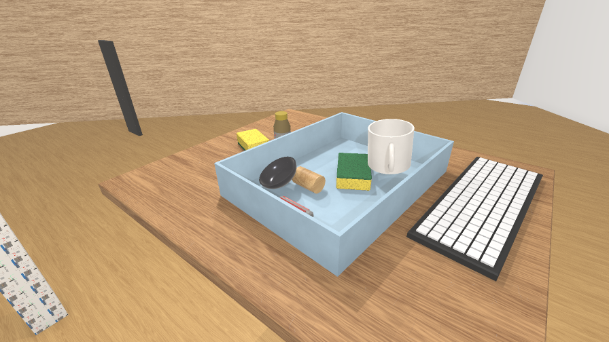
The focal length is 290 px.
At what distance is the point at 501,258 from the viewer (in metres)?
0.413

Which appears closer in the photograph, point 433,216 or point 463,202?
point 433,216

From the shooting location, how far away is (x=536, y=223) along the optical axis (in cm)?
49.8

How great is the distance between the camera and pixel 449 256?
1.409ft

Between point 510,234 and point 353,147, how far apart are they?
40.2 cm

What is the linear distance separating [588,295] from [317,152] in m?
1.667

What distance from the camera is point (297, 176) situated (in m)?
0.588

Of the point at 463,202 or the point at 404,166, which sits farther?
the point at 404,166

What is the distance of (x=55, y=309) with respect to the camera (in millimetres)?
1325

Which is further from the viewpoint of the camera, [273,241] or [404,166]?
[404,166]

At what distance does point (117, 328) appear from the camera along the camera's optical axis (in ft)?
4.332

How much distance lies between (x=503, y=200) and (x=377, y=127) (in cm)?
26.9

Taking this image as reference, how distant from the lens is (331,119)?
767 mm

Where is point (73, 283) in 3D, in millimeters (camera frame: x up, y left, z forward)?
(-600, 1231, 1541)

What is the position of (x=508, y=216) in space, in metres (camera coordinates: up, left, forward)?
(-0.078, -0.344, 0.488)

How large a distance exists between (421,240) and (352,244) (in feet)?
0.409

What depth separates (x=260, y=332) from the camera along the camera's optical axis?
4.241ft
